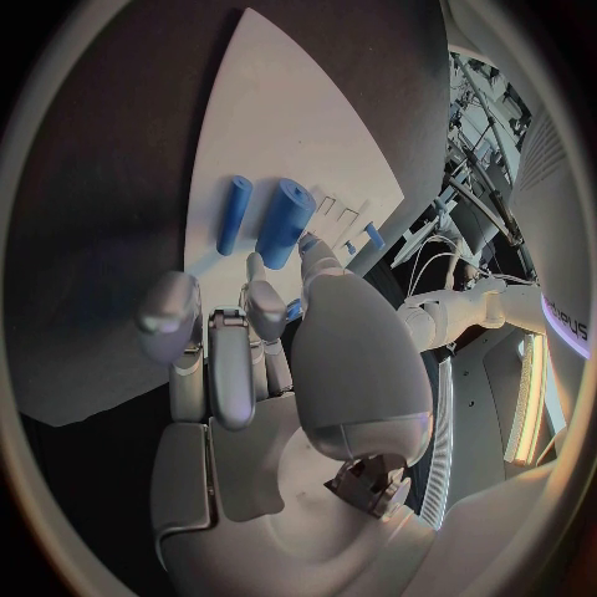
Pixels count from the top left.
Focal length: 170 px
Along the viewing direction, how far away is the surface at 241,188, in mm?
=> Looks like 91mm.
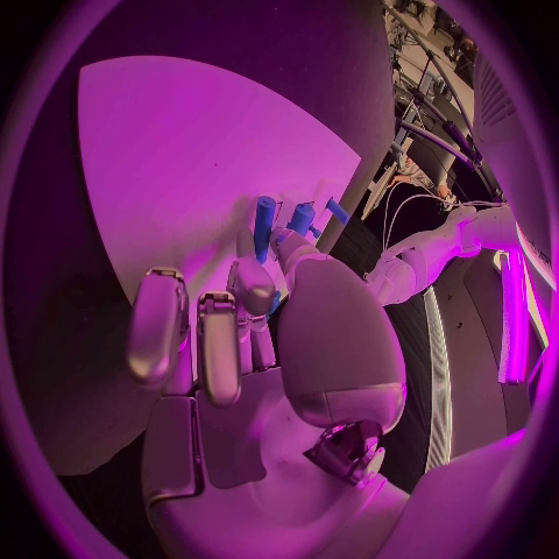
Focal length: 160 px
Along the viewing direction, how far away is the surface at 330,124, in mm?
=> Looks like 129mm.
